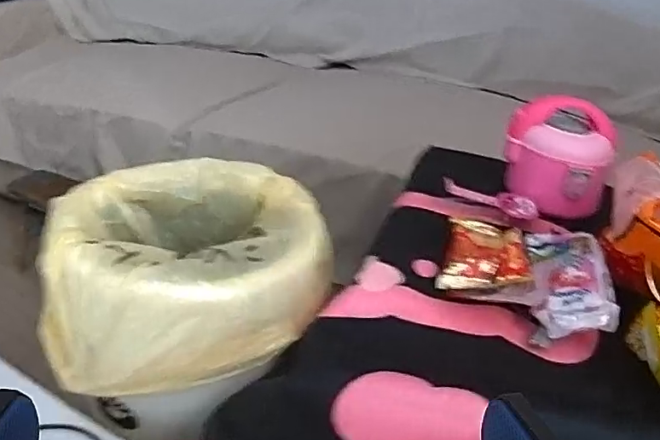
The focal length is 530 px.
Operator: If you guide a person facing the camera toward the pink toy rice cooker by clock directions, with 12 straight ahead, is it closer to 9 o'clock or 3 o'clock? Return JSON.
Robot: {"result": "9 o'clock"}
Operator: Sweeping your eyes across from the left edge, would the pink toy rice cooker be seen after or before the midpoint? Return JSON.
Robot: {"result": "after"}
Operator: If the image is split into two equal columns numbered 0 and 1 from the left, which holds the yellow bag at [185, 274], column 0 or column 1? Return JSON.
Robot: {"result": "column 0"}
